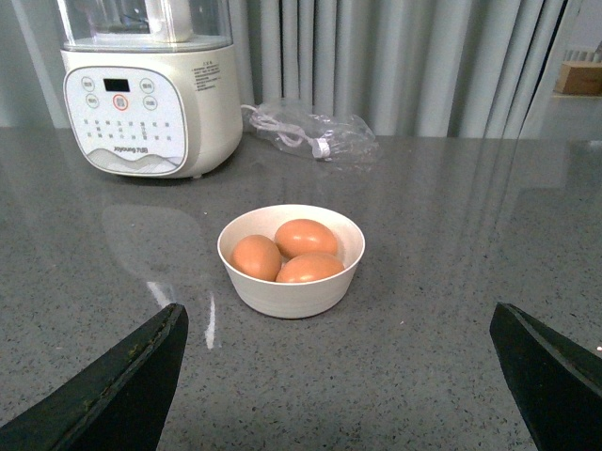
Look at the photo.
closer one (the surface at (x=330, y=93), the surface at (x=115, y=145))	The surface at (x=115, y=145).
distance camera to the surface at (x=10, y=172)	55.0 centimetres.
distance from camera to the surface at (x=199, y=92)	45.0 centimetres.
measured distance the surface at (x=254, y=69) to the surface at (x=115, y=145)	32.3 centimetres.
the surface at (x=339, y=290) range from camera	28.2 centimetres.
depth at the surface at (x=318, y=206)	46.0 centimetres.
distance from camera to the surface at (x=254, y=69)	68.1 centimetres.
